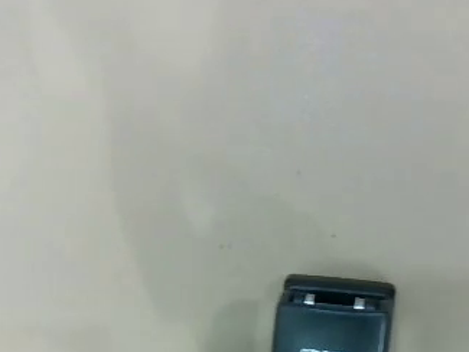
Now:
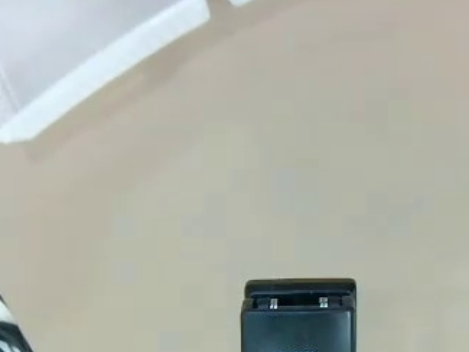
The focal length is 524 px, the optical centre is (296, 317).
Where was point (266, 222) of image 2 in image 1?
[188, 50]
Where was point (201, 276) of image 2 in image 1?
[15, 136]
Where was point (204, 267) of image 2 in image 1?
[25, 118]
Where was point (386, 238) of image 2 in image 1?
out of view
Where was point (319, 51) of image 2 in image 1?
out of view
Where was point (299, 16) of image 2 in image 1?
out of view
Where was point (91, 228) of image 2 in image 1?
out of view
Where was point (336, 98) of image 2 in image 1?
out of view
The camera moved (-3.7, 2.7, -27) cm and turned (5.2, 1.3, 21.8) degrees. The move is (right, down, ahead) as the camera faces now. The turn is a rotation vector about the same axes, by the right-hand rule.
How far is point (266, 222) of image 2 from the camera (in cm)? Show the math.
Same point in image 1: (188, 50)
Lens distortion: too large to triangulate
Estimated depth ≈ 41.7 cm
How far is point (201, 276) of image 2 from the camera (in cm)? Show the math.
Same point in image 1: (15, 136)
Lens distortion: too large to triangulate
Estimated depth ≈ 42.8 cm
